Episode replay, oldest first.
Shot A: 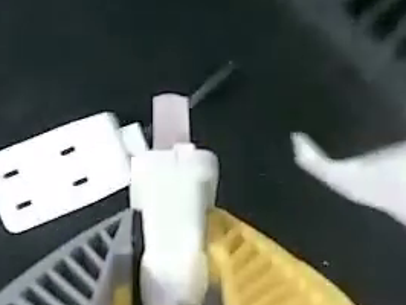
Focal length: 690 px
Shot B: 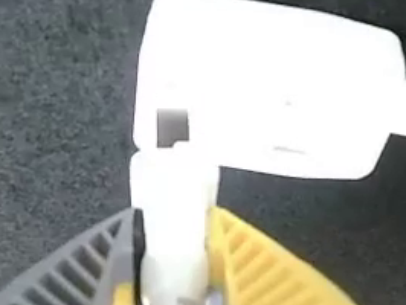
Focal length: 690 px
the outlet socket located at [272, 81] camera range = 0.129 m
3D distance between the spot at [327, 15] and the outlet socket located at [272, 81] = 0.019 m
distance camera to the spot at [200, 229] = 0.128 m
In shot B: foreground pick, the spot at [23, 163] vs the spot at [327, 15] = the spot at [327, 15]
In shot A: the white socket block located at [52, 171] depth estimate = 0.255 m
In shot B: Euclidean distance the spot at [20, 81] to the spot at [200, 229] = 0.058 m
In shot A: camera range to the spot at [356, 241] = 0.274 m
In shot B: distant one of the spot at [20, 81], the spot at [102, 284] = the spot at [20, 81]
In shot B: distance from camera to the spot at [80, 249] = 0.117 m
